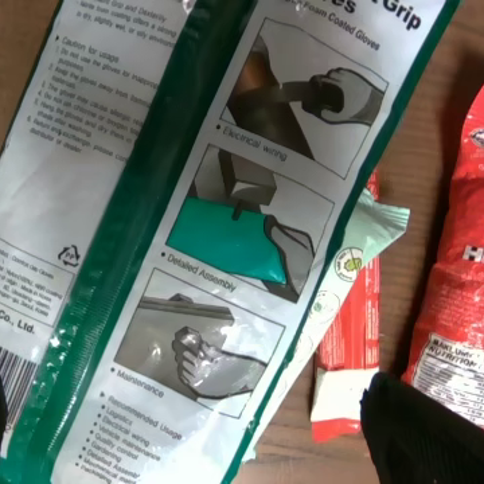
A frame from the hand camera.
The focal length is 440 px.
**Tell me whether the hand should shift up or down, as the wrist camera sees it, to point at the bag near column 283, row 66.**
up

**If the gripper were to line up with the bag near column 283, row 66, would it shift left or right?**
right

**How far ahead of your fingertips is the bag near column 283, row 66, counting only the way the gripper faces?**
0.087 meters

